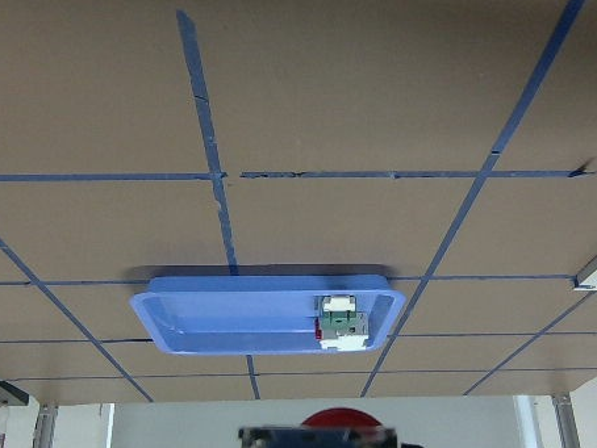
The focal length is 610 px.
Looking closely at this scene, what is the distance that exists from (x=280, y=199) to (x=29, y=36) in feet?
0.84

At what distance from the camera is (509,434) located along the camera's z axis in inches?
79.90

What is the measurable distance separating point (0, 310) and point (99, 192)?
37.3 centimetres

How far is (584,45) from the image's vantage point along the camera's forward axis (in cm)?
40.5

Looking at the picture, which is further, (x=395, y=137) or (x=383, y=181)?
(x=383, y=181)

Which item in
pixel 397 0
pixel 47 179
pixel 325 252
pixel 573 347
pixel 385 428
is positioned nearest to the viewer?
pixel 385 428

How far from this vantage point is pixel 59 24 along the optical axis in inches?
14.97

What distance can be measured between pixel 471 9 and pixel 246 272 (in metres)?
0.43

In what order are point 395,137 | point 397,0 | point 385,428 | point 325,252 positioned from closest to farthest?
point 385,428 → point 397,0 → point 395,137 → point 325,252

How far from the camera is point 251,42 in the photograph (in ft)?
1.30

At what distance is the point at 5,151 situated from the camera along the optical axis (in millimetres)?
496

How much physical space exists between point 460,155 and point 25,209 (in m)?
0.40

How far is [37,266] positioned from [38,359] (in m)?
0.42

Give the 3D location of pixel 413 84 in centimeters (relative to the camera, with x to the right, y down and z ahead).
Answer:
(8.2, -9.9, 43.6)

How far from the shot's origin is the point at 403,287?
785 millimetres

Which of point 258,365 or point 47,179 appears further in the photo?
point 258,365

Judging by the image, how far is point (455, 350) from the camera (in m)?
1.07

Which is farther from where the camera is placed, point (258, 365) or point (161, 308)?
point (258, 365)

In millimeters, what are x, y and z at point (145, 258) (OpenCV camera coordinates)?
(-171, 38, 683)

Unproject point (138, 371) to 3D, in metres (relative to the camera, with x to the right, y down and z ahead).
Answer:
(-0.296, 0.274, 1.124)

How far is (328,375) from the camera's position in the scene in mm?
1201

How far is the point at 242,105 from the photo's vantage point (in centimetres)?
45.3

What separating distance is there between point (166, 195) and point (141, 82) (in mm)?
154
